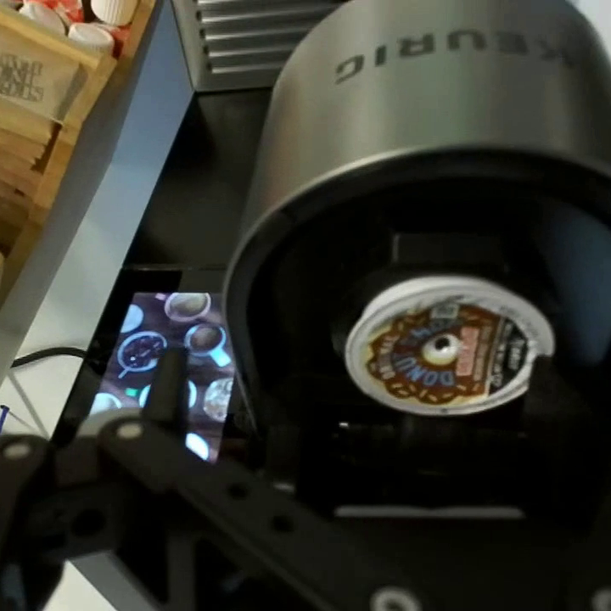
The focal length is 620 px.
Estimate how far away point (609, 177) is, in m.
0.125
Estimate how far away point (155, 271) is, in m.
0.299
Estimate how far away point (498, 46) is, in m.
0.151
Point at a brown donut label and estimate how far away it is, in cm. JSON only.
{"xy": [445, 357], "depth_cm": 16.1}
